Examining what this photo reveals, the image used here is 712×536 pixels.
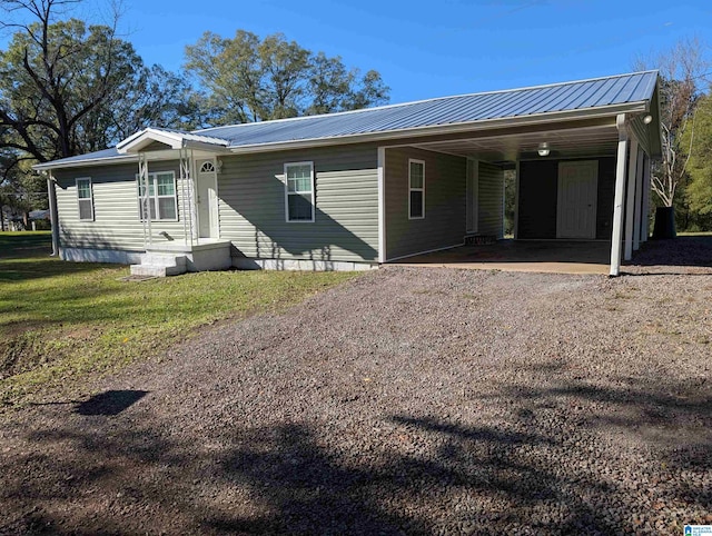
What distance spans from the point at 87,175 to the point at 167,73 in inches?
755

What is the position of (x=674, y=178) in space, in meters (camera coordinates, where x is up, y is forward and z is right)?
(4.69, 26.61, 16.70)

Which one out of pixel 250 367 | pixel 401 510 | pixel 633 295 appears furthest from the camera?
pixel 633 295

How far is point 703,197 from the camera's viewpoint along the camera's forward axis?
23625 mm

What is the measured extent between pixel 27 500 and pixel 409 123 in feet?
25.3

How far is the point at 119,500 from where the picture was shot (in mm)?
2742

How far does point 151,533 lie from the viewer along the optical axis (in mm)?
2455

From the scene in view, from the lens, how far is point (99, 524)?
2.55 meters

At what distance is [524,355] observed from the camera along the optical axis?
4.48 m

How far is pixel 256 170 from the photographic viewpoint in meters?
10.8

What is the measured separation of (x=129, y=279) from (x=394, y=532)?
9.24 metres

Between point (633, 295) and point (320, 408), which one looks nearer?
point (320, 408)

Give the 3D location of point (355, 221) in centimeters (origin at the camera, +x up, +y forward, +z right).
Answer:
(88, 971, -1)

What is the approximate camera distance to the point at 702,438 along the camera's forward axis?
2.88m

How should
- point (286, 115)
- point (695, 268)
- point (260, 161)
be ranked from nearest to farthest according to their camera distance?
point (695, 268)
point (260, 161)
point (286, 115)

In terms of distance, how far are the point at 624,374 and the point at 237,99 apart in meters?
31.8

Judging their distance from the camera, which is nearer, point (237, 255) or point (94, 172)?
point (237, 255)

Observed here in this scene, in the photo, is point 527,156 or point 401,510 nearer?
point 401,510

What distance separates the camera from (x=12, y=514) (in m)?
2.69

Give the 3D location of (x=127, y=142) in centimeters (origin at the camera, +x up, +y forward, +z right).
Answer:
(263, 1067, -480)

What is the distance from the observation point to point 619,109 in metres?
6.84

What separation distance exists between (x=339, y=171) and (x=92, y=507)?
7.77 m

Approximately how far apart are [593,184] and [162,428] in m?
13.3
